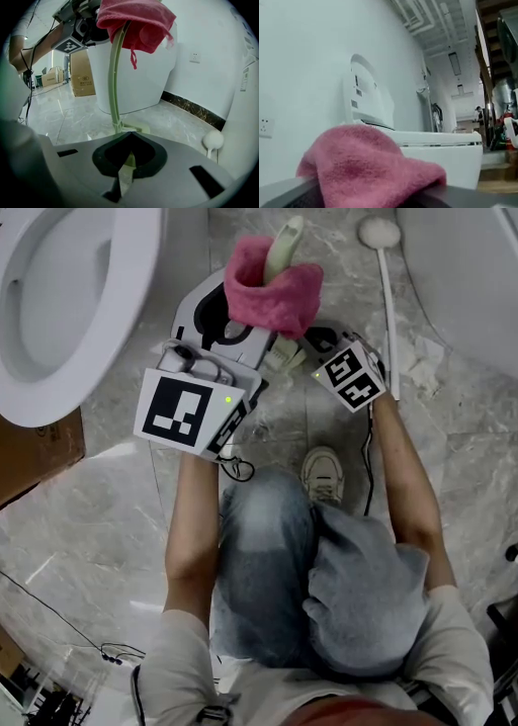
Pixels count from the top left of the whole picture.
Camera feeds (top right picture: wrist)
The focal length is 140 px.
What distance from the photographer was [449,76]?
184.82 inches

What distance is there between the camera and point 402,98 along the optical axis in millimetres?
1620

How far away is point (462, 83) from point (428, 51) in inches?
98.10

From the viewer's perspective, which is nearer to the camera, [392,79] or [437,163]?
[437,163]

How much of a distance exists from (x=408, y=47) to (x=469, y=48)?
2.02 m

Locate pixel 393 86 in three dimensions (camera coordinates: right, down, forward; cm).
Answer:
(5.5, -17.6, 147.0)

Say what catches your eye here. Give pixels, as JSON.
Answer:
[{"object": "cloth", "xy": [359, 191]}]

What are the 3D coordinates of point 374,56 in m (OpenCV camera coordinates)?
(-0.119, -0.440, 1.257)

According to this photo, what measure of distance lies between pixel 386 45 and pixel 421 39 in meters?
1.90

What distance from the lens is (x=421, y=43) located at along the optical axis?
10.455 ft

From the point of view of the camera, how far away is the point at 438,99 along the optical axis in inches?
142.51

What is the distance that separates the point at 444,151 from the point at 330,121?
56.6cm

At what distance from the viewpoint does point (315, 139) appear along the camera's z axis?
60.3cm

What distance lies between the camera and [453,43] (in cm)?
314.6

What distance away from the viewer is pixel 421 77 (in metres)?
2.53

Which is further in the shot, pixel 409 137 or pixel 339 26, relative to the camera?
pixel 339 26

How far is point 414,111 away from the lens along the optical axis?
189.2 cm

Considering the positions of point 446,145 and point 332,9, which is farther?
point 332,9
